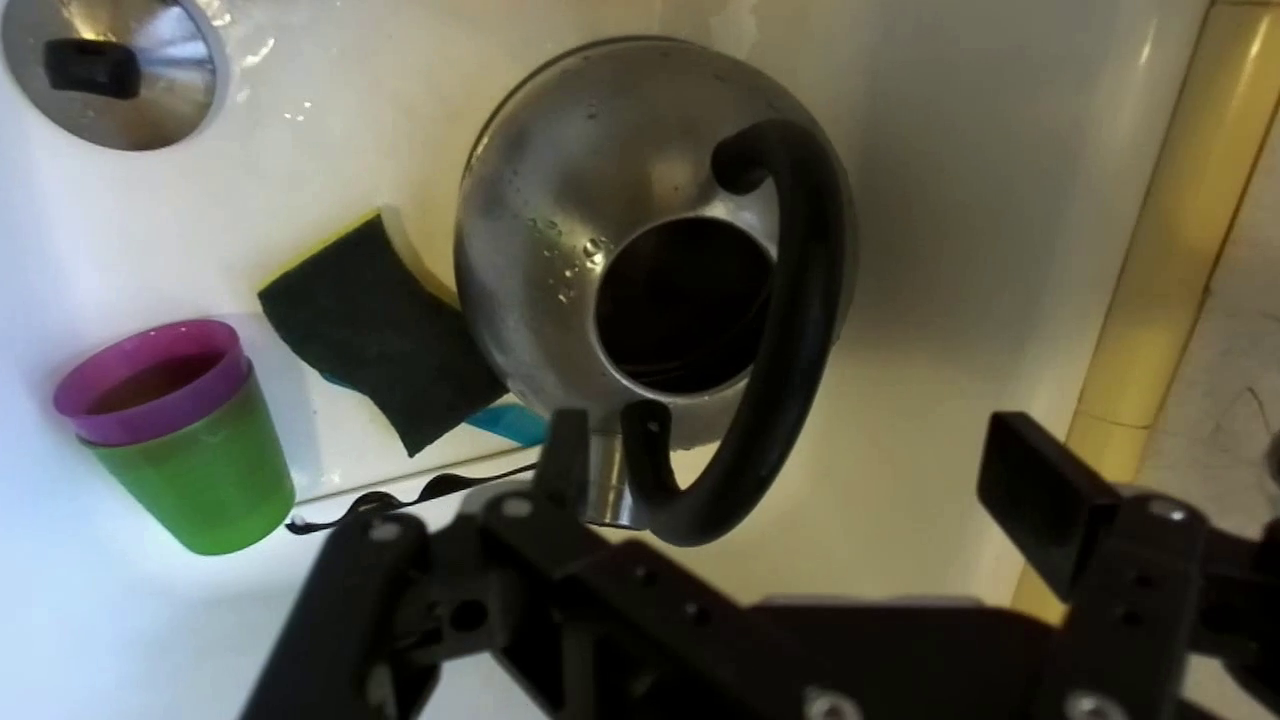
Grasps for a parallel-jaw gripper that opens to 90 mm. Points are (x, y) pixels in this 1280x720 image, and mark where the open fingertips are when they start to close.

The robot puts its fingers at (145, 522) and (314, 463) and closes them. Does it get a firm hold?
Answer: Yes

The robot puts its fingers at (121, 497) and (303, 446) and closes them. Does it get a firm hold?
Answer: Yes

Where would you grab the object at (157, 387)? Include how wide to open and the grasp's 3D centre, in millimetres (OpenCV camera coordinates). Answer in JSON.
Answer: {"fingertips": [[112, 484], [288, 426]], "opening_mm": 85, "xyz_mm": [-216, 45, 358]}

